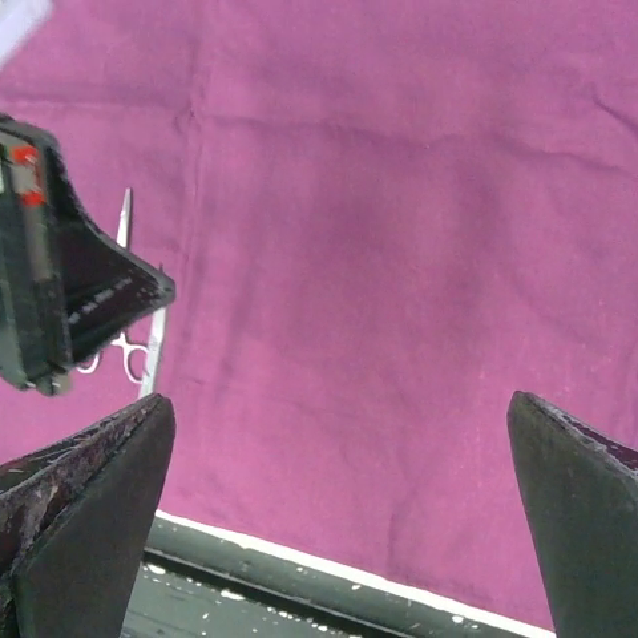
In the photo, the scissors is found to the left of the gripper.
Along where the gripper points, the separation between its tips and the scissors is 16.1cm.
